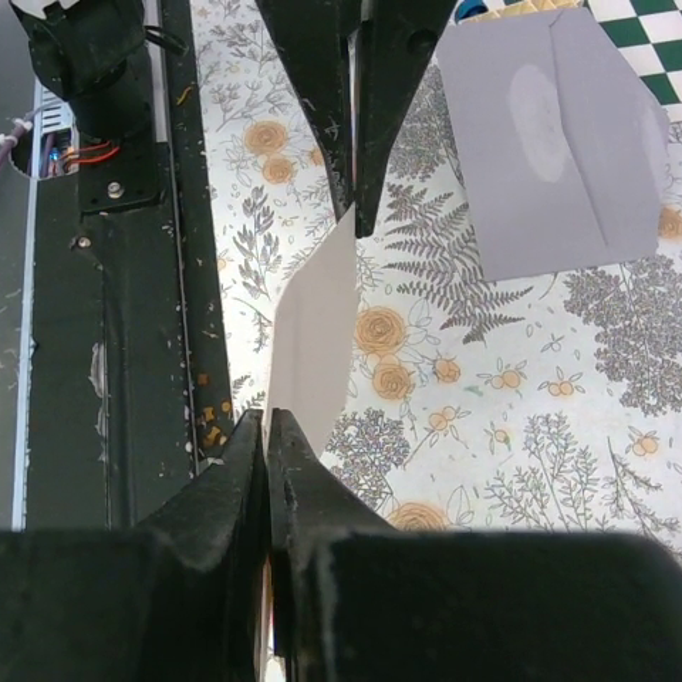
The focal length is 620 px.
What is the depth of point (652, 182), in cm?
46.8
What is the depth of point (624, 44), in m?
0.547
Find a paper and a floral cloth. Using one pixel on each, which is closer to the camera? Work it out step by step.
Paper: at (556, 114), depth ~ 47.9 cm
Floral cloth: at (631, 397), depth ~ 41.3 cm
Comparison: 41.3 < 47.9
Answer: floral cloth
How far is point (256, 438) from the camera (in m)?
0.120
